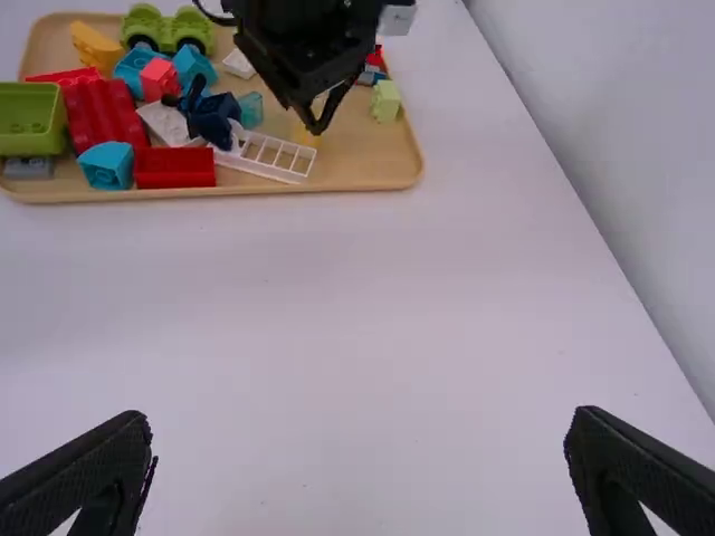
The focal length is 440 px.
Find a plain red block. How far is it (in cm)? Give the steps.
Location: (174, 168)
Opposite edges: (134, 168), (215, 168)
Apparent span = 215 - 134 = 81 px
Actual span ~ 6.5 cm
Distance from the camera = focal length * actual span / apparent span = 440 * 6.5 / 81 = 35.3 cm
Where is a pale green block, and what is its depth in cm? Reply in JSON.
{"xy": [385, 101], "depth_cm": 46.2}
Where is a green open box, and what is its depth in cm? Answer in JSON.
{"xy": [32, 118], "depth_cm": 36.6}
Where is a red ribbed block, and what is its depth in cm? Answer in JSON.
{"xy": [104, 115], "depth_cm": 38.1}
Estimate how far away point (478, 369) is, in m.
0.35
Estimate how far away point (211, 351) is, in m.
0.32
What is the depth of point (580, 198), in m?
0.51
